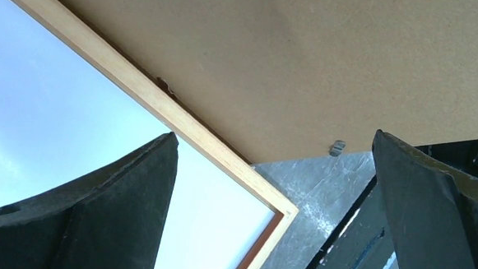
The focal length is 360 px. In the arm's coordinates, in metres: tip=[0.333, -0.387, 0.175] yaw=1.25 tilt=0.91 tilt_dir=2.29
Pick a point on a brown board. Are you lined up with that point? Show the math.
Brown board: at (314, 11)
Going straight down, the gripper lands at: (171, 98)
Gap right in the picture ~ 0.035 m
Gap up in the picture ~ 0.056 m
Picture right, in the arm's axes = (cos(yaw), sin(yaw)) = (cos(1.25), sin(1.25)) = (0.315, 0.949)
Picture up, in the arm's axes = (-sin(yaw), cos(yaw)) = (-0.949, 0.315)
Move = gap right * picture right + gap up * picture up = 0.035 * (0.315, 0.949) + 0.056 * (-0.949, 0.315) = (-0.042, 0.051) m
Goal = tip + move = (0.333, -0.387) + (-0.042, 0.051) = (0.291, -0.336) m
Distance to move = sqrt((-0.042)**2 + 0.051**2) = 0.066 m
Lined up (within 0.02 m)? 0.066 >= 0.02, so no
